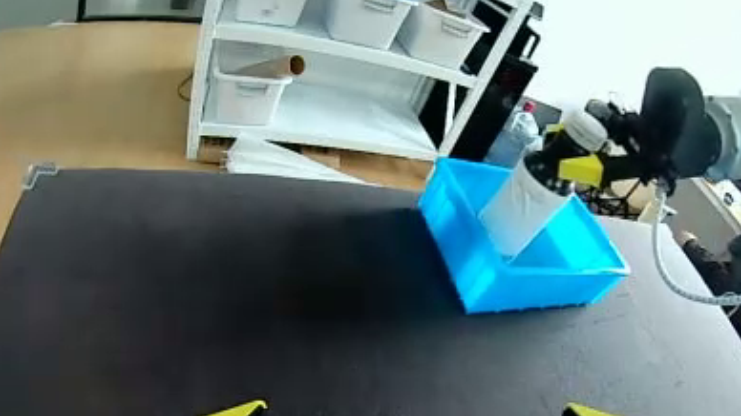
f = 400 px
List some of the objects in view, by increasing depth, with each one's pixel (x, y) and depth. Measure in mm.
- blue plastic bin: [571, 262]; 527 mm
- white metal shelf: [308, 37]; 1189 mm
- cardboard tube: [289, 65]; 1257 mm
- white plastic basket: [237, 100]; 1310 mm
- white plastic basket: [432, 35]; 1326 mm
- white metal shelf: [308, 113]; 1615 mm
- clear plastic bottle: [520, 132]; 1924 mm

